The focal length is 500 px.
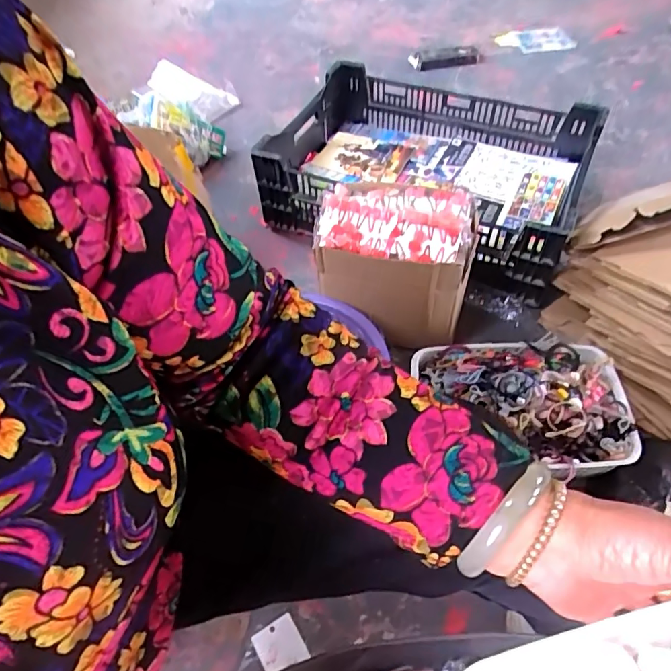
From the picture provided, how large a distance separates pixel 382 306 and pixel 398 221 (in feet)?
0.471

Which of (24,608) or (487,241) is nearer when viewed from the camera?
(24,608)

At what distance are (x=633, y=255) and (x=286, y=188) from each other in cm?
63.3

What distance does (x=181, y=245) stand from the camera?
0.242m

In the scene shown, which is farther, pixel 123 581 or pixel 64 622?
pixel 123 581

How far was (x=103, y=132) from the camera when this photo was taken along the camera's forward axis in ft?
0.654

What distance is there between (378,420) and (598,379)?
0.571 meters

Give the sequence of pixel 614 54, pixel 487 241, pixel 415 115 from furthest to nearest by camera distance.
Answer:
pixel 614 54 > pixel 415 115 > pixel 487 241

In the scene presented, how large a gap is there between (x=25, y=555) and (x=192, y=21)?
2.375m

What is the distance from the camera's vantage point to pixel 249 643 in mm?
648

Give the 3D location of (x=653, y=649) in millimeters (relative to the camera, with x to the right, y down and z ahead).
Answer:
(188, 186, 294)

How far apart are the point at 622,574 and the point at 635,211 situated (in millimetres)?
688

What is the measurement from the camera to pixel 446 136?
1.161 meters

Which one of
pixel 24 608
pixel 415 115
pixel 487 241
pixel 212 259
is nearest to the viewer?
pixel 24 608

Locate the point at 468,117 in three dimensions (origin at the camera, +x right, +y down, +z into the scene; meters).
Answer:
(0.295, -0.485, 1.106)

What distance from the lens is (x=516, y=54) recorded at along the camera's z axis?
146.4cm

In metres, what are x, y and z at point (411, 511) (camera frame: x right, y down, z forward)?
(0.042, 0.097, 0.275)

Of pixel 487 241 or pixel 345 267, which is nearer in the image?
pixel 345 267

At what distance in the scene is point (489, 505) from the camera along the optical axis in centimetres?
26.1

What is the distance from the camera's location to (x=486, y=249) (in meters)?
0.886

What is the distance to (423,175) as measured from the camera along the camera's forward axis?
3.583 ft

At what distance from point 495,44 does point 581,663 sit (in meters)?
1.634

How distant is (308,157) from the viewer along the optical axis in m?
1.172
